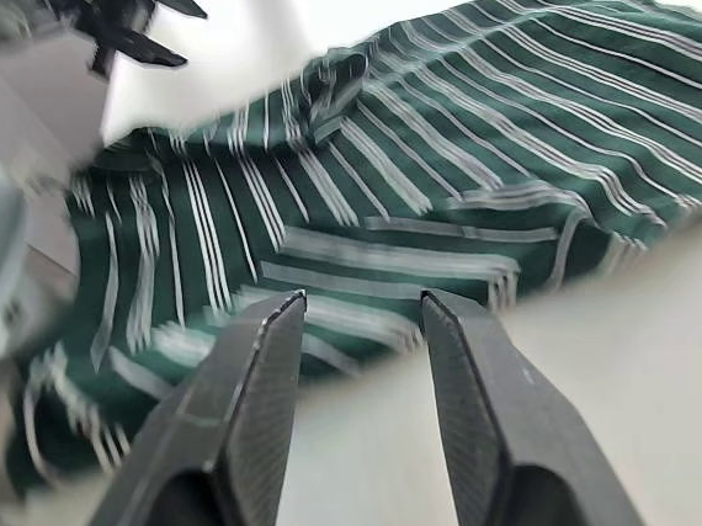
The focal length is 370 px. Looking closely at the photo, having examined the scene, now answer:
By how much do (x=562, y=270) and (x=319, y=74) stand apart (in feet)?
0.777

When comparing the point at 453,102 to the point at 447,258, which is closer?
the point at 447,258

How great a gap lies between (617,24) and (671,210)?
0.568ft

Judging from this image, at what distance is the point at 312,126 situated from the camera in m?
0.276

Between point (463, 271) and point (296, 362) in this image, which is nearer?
point (296, 362)

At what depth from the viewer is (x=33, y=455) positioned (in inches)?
5.92

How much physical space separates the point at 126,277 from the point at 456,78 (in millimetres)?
254

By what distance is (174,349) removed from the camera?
169 millimetres

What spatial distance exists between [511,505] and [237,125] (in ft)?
0.975

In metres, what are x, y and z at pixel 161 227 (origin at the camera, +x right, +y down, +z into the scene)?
(-0.122, -0.023, 0.245)

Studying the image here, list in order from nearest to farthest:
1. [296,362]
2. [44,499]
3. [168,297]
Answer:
[296,362] → [44,499] → [168,297]

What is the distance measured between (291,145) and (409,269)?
0.146 metres

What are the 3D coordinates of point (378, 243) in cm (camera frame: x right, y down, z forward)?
(1.4, -1.0, 18.6)

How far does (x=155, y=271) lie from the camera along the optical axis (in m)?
0.219

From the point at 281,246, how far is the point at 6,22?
12.19 inches

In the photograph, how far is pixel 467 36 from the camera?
0.318 meters

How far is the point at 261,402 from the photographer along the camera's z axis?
0.063 meters

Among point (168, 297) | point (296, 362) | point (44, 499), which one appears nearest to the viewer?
point (296, 362)

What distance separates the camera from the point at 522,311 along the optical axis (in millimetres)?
147

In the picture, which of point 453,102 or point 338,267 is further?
point 453,102

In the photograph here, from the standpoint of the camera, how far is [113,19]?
26.2cm

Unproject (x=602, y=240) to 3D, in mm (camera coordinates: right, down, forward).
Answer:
(100, -9, 149)

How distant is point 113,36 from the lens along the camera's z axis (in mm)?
263
